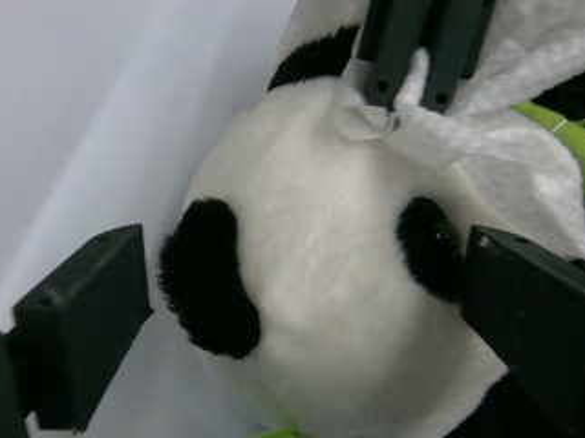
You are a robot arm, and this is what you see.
The z-distance from the camera to pixel (291, 291) is 103 mm.
Of the two, pixel (399, 303) and pixel (525, 278), the farther is pixel (399, 303).
The distance between the lens and pixel (549, 296) is 67 mm.
Pixel (373, 305) lies at roughly 103 mm from the camera.
Relative to the camera, pixel (231, 135) sits at a depth of 123 mm.
